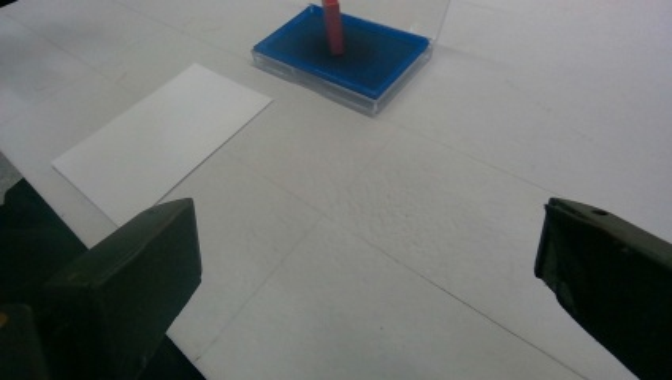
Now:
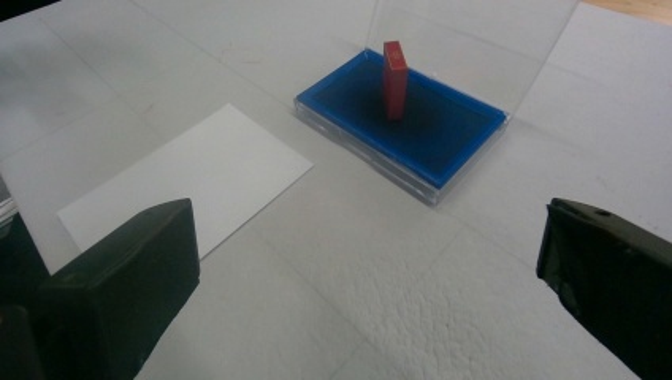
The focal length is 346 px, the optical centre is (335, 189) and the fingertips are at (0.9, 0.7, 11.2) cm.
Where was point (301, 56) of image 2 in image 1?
[256, 19]
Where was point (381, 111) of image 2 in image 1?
[325, 49]
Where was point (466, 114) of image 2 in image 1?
[396, 43]
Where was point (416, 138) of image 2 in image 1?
[355, 66]
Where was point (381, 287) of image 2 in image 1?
[334, 178]
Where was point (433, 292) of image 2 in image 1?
[376, 176]
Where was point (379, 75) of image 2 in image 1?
[322, 22]
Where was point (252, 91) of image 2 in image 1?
[215, 51]
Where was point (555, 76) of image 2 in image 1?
[472, 12]
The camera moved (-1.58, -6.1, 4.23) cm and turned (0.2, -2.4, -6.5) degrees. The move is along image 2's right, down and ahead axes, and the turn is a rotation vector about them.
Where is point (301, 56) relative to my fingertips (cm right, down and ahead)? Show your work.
Same point in image 1: (256, 19)
Lens distortion: small
With the camera's turn undone = (256, 19) rotated by (-0.2, 2.4, 6.5) degrees = (291, 15)
Shift in y = 15 - 56 = -41 px
Pixels from centre = 15 - 189 = -174 px
Depth = (focal length * move down - pixels from centre * move ahead) / shift = (346 * (-6.1) - (-174) * 4.23) / (-41) = (-2110.6 - (-736.02)) / (-41) = -1374.58 / (-41) = 33.5 cm
Right of the camera ~ -3.2 cm
Down from the camera ~ -13.0 cm
Offset = (right, down, depth) - fingertips = (-3.2, -13.0, 33.5) - (0.9, 0.7, 11.2) = (-4.1, -13.7, 22.3) cm
Between the fingers? no
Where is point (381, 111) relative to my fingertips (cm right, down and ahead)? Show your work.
Same point in image 1: (325, 49)
Lens distortion: small
With the camera's turn undone = (325, 49) rotated by (-0.2, 2.4, 6.5) degrees = (355, 51)
Shift in y = 51 - 111 = -60 px
Pixels from centre = 51 - 189 = -138 px
Depth = (focal length * move down - pixels from centre * move ahead) / shift = (346 * (-6.1) - (-138) * 4.23) / (-60) = (-2110.6 - (-583.74)) / (-60) = -1526.86 / (-60) = 25.4 cm
Right of the camera = (x - centre x) * depth / focal length = (381 - 335) * 25.4 / 346 = 3.4 cm
Down from the camera = (y - centre y) * depth / focal length = (111 - 189) * 25.4 / 346 = -5.7 cm
Offset = (right, down, depth) - fingertips = (3.4, -5.7, 25.4) - (0.9, 0.7, 11.2) = (2.5, -6.4, 14.2) cm
Between the fingers? no
